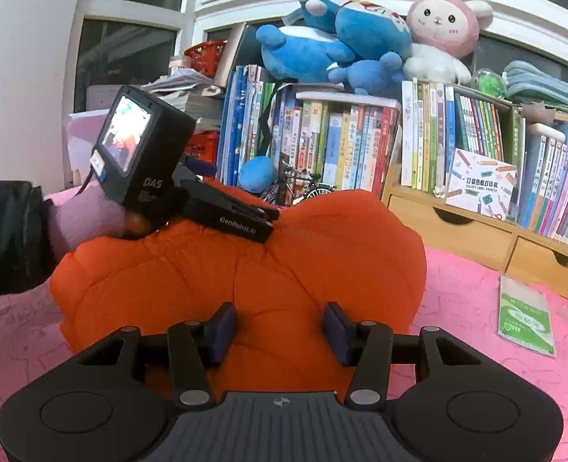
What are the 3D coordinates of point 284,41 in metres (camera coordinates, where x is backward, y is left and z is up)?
(-0.481, -0.003, 0.369)

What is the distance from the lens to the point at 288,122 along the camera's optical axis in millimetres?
552

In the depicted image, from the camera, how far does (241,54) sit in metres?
0.528

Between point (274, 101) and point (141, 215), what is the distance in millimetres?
432

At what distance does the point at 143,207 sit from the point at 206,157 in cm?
44.2

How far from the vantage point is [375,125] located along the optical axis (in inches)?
18.95

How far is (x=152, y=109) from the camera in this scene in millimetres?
164

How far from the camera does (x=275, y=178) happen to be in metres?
0.568

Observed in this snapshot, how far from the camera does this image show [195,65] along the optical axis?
59.0 cm

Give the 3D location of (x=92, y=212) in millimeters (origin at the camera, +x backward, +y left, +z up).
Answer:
(-187, 146, 16)

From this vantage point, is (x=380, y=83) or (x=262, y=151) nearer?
(x=380, y=83)

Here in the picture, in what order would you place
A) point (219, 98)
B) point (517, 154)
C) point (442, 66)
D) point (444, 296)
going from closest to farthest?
point (444, 296), point (517, 154), point (442, 66), point (219, 98)

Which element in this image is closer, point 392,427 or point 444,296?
point 392,427

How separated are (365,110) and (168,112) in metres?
0.416

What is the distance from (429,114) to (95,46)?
850 millimetres

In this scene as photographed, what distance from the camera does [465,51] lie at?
0.413 meters

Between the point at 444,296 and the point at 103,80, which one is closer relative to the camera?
the point at 444,296

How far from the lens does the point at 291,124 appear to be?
552 mm

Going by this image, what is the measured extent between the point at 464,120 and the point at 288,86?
343 millimetres

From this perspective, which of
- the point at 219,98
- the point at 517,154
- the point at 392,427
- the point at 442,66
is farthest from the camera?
the point at 219,98

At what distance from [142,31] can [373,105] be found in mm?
748

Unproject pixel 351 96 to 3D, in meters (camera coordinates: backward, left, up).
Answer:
(-0.475, -0.121, 0.242)

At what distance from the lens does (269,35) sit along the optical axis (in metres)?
0.469
